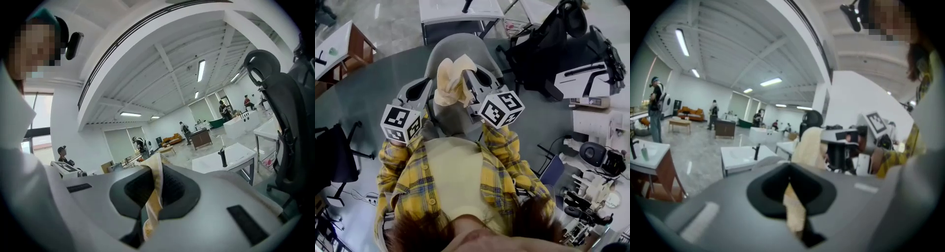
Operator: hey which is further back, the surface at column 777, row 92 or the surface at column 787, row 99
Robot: surface at column 787, row 99
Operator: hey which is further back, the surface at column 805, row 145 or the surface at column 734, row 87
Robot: surface at column 734, row 87
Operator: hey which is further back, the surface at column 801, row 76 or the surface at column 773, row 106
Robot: surface at column 773, row 106
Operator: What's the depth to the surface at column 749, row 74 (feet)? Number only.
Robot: 8.3
